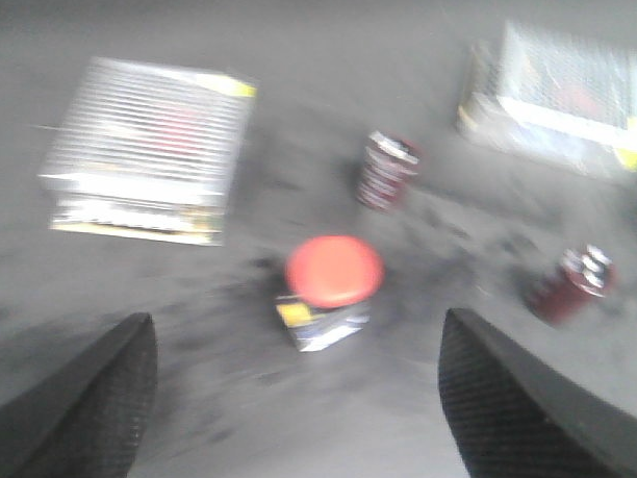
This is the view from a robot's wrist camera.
Question: Compare the surface at (x=56, y=283) with the surface at (x=507, y=32): which one is closer to the camera?
Answer: surface at (x=56, y=283)

Question: Depth to the surface at (x=238, y=463), please. (in centimeters) Round it. Just the number.
Answer: 28

Question: Depth of the surface at (x=490, y=131) from the viewer? (in centimeters) Round it. Just the number.
Answer: 41

